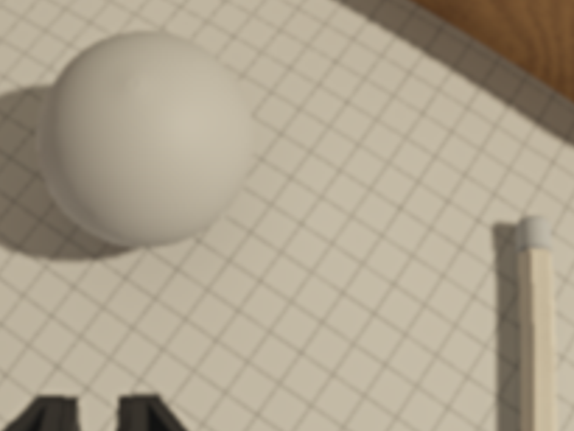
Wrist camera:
Relative to the camera, the spot at pixel <331, 278> sits at a depth of 24.4 centimeters.
The pencil at pixel <536, 390> appears at a camera distance of 22.5 centimeters.
The ball at pixel <144, 138> lies at roughly 19.8 centimeters from the camera.
From the lens, the spot at pixel <410, 71> is about 27.2 centimeters away.
The distance from the camera to the spot at pixel <203, 244> comes out to 24.6 centimeters.
Seen from the camera, the spot at pixel <536, 261> lies at a depth of 24.0 centimeters.
In camera coordinates, the spot at pixel <158, 225> has a depth of 21.0 centimeters.
